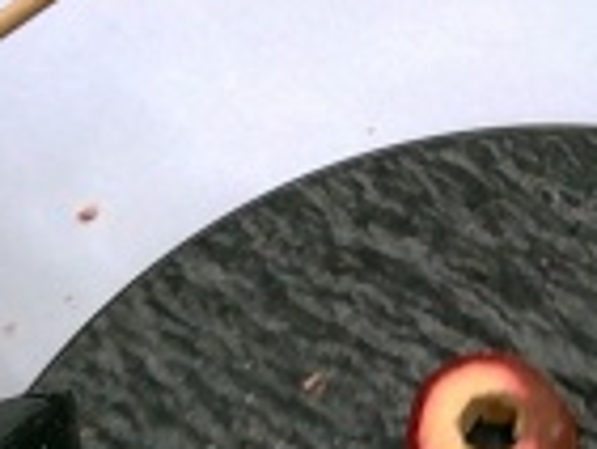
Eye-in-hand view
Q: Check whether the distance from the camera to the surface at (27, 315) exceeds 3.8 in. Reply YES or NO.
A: YES
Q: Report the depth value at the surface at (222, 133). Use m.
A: 0.231 m
